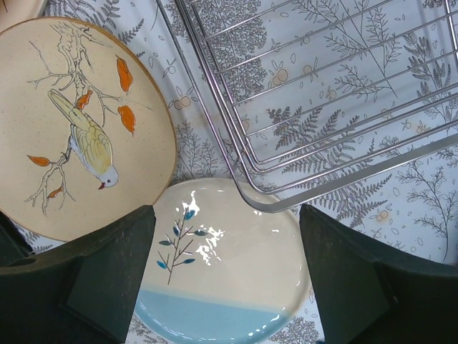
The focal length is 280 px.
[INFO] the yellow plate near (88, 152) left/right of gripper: left
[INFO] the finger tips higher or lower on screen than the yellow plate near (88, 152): lower
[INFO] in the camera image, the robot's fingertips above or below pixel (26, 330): above
